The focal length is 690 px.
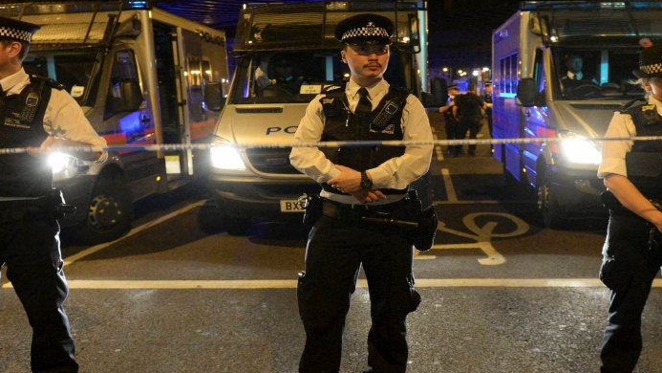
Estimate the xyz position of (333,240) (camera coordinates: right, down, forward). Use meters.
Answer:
(0.02, 0.25, 3.27)

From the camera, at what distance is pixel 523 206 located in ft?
29.5

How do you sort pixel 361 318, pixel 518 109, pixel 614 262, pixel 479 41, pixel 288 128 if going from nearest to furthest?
pixel 614 262 → pixel 361 318 → pixel 288 128 → pixel 518 109 → pixel 479 41

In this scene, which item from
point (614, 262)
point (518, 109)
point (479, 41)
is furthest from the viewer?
point (479, 41)

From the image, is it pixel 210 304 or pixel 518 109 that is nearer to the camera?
pixel 210 304

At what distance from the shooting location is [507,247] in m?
6.79

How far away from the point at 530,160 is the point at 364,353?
14.9 ft

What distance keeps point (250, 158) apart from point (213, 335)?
101 inches

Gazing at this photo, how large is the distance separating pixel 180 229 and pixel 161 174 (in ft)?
4.18

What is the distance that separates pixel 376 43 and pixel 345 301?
124cm

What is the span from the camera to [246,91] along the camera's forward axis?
7.79 metres

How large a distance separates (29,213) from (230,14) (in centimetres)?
2006

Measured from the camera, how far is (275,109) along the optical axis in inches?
284

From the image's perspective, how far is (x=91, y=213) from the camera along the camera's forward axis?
25.0 ft

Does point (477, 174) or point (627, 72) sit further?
point (477, 174)

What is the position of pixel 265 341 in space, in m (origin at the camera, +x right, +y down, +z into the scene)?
(-0.41, 0.98, 4.47)

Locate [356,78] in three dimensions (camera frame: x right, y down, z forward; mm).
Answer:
(127, -519, 3306)

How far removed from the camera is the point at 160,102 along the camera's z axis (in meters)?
9.24

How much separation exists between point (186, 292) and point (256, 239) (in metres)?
1.86

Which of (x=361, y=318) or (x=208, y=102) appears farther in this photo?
(x=208, y=102)

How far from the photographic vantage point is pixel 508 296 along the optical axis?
5.20m

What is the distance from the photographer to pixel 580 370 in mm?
3767

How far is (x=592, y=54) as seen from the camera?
7.50m
